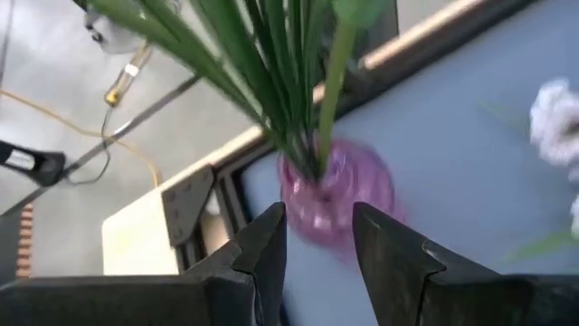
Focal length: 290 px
Q1. From the camera, how far is the point at <4, 172>?
A) 227.4 cm
B) 457.9 cm
A1. A)

Q2. What's the z-distance of the point at <505, 66> from the camera?
A) 2.2 cm
B) 10.6 cm
C) 4.9 cm
D) 23.2 cm
A2. D)

Q3. What's the z-distance of the point at <134, 119> from the camera?
A) 187.0 cm
B) 321.0 cm
A3. A)

Q4. I need to know which of the point at <399, 150> and the point at <445, 224> is farther from the camera.
A) the point at <445, 224>
B) the point at <399, 150>
A4. B)

Q5. Distance between the point at <134, 119> and the point at <4, 172> please
A) 95.9 cm
B) 135.0 cm
A5. B)

Q6. So how far away from us is the point at <288, 284> in this picture?
A) 13.6 cm
B) 23.5 cm
A6. B)

Q7. Does the point at <408, 81> sit beyond the 10 cm mark from the camera?
A) No
B) Yes
A7. B)

